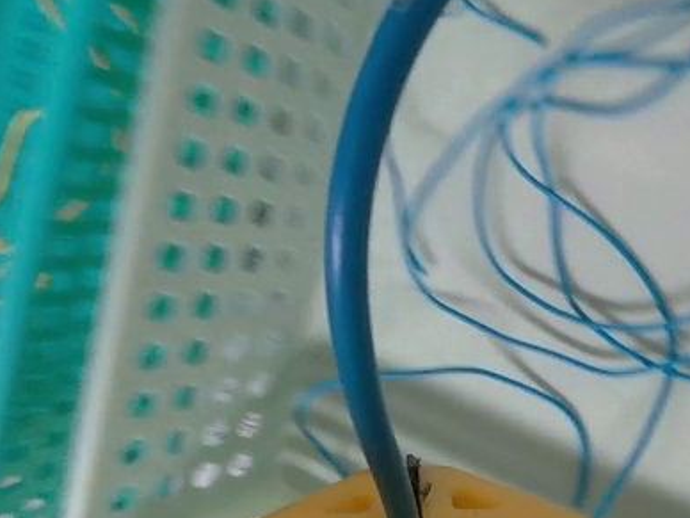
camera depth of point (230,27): 19.2 centimetres
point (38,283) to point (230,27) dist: 8.4 centimetres
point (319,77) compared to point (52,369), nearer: Point (52,369)
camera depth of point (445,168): 22.3 centimetres
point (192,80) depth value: 18.7 centimetres
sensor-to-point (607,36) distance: 19.2 centimetres
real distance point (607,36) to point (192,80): 11.7 centimetres
